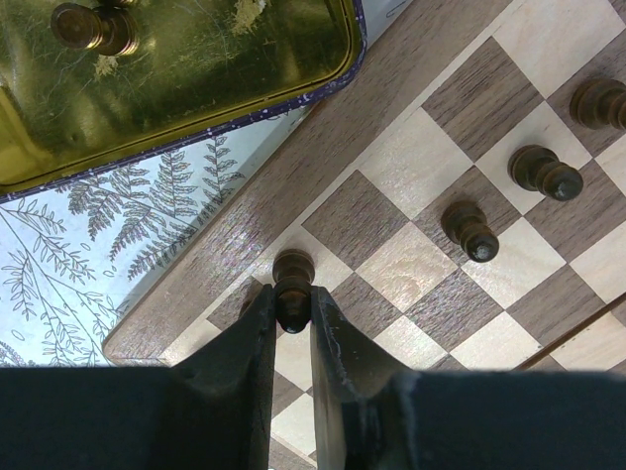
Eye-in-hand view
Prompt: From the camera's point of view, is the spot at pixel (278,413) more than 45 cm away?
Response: No.

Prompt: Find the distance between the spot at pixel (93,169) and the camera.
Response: 12.8 cm.

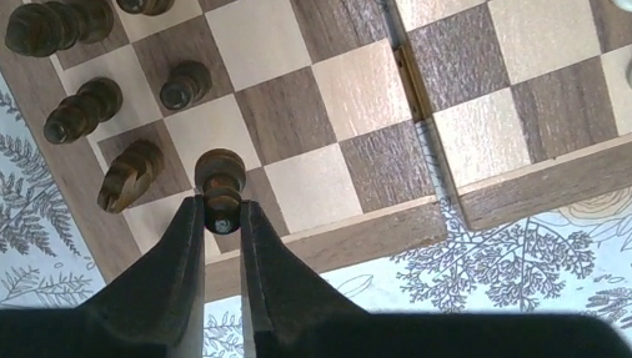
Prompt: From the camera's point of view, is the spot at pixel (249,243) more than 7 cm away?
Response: Yes.

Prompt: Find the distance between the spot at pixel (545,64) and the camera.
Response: 19.3 cm.

